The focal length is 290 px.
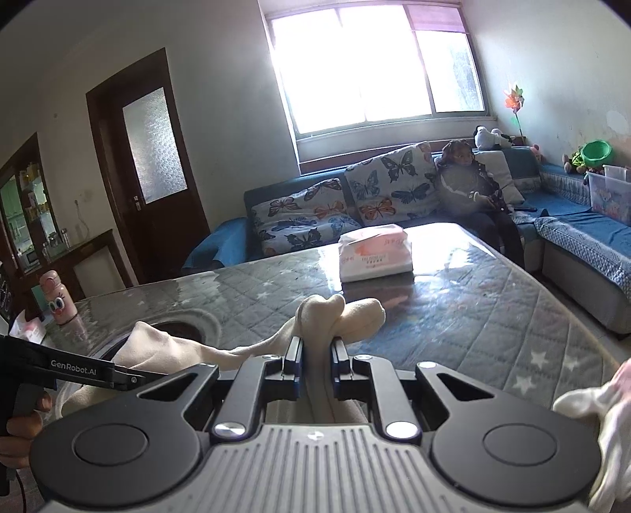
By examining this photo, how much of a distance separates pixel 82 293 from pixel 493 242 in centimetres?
318.5

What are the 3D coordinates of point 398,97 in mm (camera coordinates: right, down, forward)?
(790, -1683, 2363)

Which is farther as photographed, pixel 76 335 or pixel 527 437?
pixel 76 335

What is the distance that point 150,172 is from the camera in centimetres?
221.2

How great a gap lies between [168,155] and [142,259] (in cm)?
95.8

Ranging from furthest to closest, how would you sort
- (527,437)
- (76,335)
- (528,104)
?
(528,104), (76,335), (527,437)

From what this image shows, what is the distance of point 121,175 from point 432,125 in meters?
2.890

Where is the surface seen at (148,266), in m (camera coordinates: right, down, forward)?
(-1.540, -0.066, 2.386)

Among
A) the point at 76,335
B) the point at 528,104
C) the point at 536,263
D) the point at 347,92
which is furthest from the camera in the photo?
the point at 347,92

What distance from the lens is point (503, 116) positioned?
2.108 meters

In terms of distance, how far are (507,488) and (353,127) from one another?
9.153 feet

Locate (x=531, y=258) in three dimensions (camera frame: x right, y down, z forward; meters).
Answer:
(1.188, -0.083, 1.297)

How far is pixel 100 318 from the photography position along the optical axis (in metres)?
0.562

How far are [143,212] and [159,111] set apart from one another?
36.18 inches

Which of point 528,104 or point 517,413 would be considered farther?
point 528,104

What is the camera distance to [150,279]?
238.2cm

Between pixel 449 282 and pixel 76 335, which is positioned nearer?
pixel 449 282

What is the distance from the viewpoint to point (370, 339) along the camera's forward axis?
321mm

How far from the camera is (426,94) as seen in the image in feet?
7.656

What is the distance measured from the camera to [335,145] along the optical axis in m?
2.424

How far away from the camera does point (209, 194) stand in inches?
79.82

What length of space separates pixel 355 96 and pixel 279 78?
0.870m

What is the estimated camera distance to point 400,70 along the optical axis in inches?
88.20
